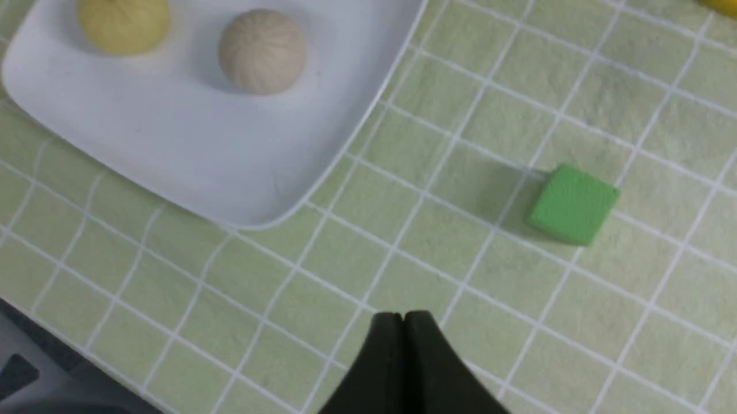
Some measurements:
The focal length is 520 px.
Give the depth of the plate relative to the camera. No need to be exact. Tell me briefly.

I'd estimate 34 cm.

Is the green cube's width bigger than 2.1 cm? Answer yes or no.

Yes.

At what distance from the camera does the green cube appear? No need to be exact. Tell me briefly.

27 cm.

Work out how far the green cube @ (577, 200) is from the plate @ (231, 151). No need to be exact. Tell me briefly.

Roughly 21 cm.

